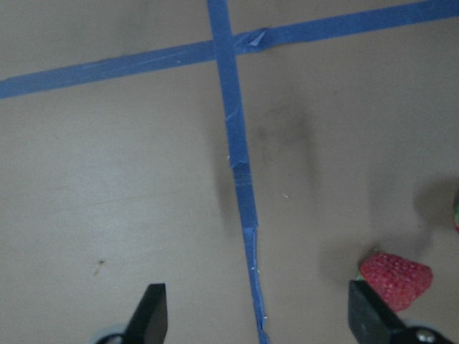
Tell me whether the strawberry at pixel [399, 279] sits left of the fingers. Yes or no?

No

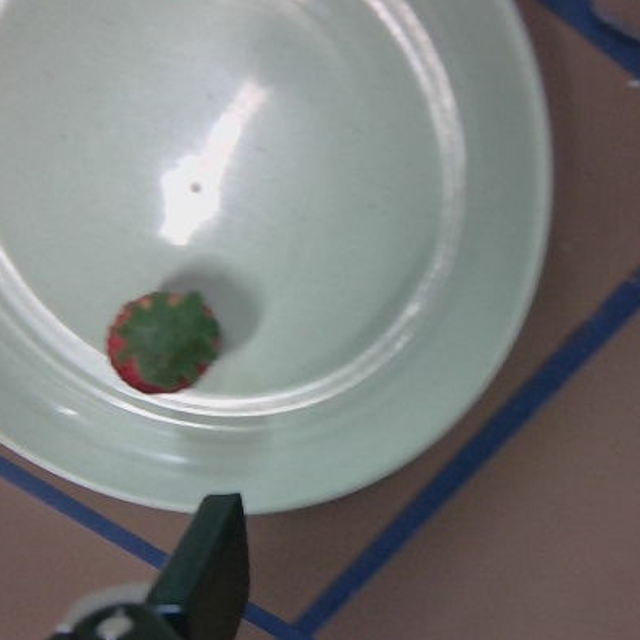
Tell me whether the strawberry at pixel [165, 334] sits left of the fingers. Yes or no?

Yes

